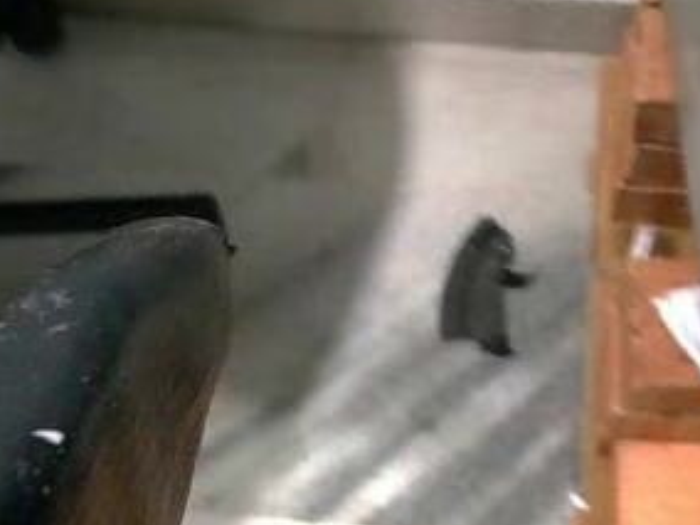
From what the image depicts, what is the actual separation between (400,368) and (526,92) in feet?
0.962

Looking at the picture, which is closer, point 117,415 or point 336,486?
point 117,415

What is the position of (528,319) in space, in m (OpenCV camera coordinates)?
(0.153, 0.050, 0.857)

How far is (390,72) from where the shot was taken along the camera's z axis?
969 mm

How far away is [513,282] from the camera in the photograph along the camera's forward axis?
2.859 ft

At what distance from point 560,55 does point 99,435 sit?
0.933m

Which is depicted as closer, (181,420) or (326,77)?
(181,420)

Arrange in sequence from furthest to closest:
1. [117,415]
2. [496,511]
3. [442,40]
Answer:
[442,40]
[496,511]
[117,415]

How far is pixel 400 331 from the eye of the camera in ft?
2.850

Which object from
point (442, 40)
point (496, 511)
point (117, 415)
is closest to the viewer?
point (117, 415)

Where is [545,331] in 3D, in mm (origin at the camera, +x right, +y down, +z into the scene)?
(167, 60, 851)

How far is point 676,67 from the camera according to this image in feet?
2.316

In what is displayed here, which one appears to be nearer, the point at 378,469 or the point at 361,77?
the point at 378,469

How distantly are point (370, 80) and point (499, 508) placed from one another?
1.378 feet

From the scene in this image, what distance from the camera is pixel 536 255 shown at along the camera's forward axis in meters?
0.879

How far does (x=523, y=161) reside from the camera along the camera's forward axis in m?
0.914

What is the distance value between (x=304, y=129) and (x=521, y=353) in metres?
0.297

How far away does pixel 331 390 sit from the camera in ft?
2.804

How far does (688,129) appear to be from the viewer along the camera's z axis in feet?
2.194

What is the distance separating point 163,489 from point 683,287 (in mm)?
606

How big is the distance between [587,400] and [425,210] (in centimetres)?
22.4

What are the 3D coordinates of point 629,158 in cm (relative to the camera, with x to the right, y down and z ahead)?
(22.7, -8.3, 79.9)

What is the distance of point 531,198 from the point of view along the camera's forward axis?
90.0 cm
